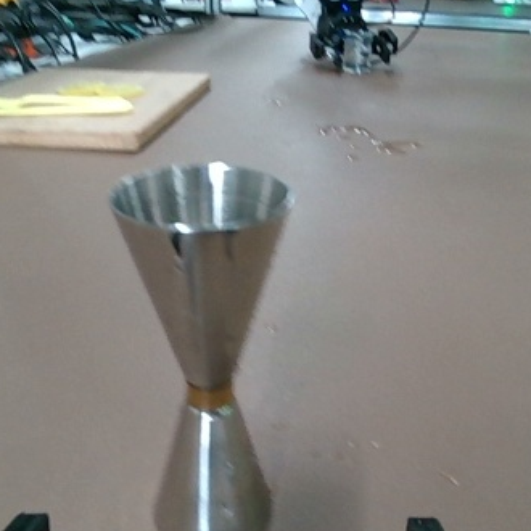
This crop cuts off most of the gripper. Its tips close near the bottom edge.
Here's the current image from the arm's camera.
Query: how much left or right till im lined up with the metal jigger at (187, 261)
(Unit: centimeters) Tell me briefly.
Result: That's 0.9 cm left.
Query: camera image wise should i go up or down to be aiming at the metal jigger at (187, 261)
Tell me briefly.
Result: Up, in the camera frame.
